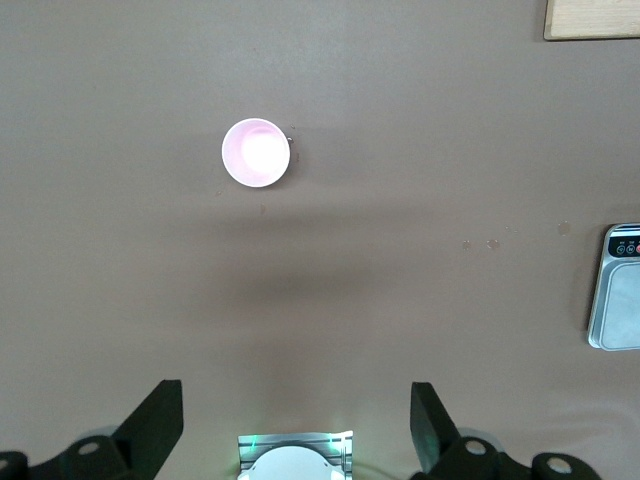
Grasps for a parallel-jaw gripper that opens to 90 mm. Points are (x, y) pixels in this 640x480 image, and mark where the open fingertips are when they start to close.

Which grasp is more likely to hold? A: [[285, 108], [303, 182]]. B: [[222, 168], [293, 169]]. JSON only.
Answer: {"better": "B", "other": "slips"}

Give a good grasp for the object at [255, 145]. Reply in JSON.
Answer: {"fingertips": [[238, 118], [280, 181]]}

